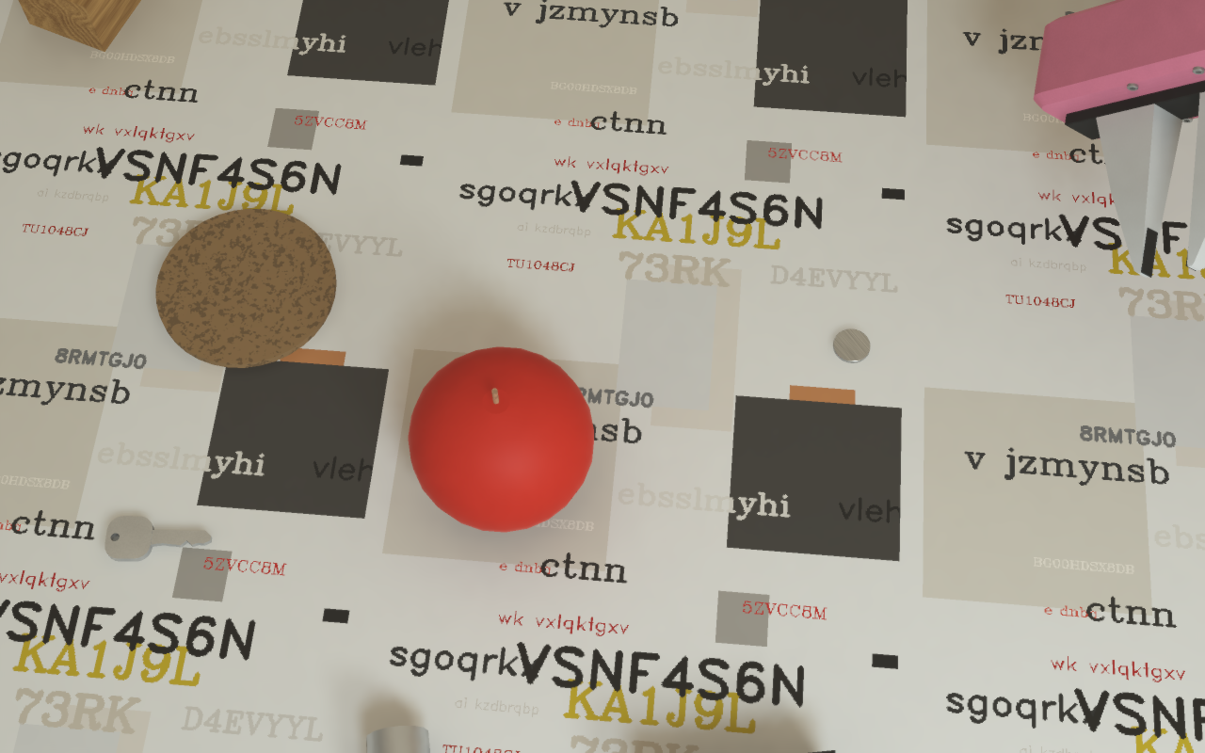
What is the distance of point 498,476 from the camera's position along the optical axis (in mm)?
751

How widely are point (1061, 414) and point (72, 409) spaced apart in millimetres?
473

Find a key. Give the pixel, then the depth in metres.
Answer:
(145,538), 0.806 metres

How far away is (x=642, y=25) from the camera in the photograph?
941 millimetres

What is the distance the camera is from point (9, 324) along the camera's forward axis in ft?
2.829

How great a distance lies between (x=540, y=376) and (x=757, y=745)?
0.612 feet

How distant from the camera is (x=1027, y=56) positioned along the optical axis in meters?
0.930

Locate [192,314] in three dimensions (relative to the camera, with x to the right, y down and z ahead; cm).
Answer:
(-20.1, -3.0, 85.9)

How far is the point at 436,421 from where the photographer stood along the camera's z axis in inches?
29.88

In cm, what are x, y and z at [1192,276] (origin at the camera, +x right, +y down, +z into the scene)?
(29.2, -5.0, 86.8)

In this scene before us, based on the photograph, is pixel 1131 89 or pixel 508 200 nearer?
pixel 1131 89

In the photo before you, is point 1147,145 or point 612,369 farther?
point 612,369

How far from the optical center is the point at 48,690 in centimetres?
77.8

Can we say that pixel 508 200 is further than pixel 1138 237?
Yes

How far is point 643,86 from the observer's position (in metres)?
0.923

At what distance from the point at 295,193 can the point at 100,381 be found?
137 millimetres

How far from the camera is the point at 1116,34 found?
77.4cm

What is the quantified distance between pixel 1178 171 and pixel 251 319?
1.552 ft
